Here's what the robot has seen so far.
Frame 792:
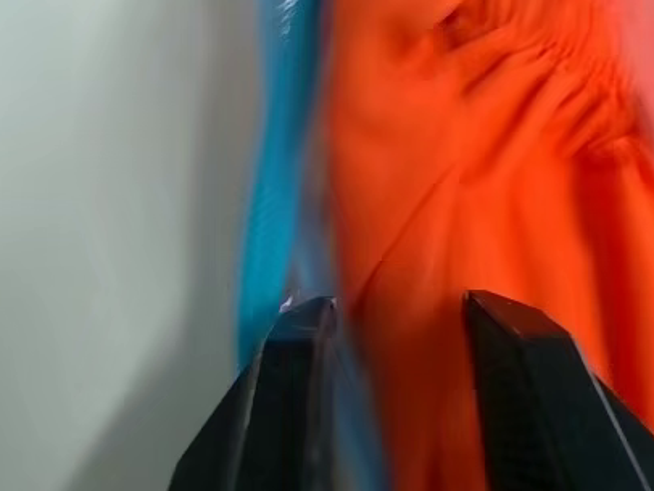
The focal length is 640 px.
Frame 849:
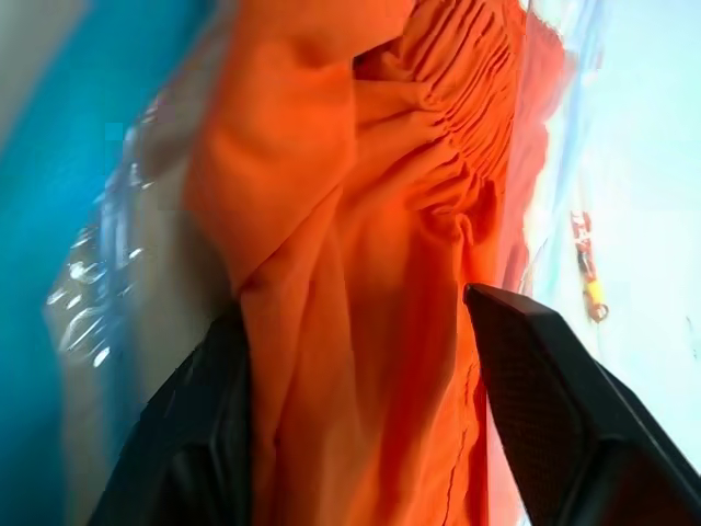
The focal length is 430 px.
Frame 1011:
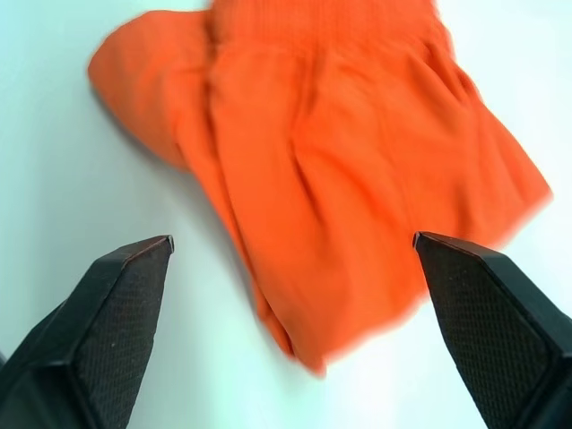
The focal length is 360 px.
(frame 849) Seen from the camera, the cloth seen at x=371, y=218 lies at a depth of 10.4 centimeters.
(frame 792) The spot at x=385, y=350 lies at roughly 9.7 centimeters from the camera.
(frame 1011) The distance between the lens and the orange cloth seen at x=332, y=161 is 18.6 centimeters.
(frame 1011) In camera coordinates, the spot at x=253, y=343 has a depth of 19.0 centimeters.
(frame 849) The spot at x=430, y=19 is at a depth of 10.8 centimeters.
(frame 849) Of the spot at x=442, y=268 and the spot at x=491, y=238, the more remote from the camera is the spot at x=491, y=238.
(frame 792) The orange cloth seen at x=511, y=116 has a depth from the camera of 11.6 centimeters.
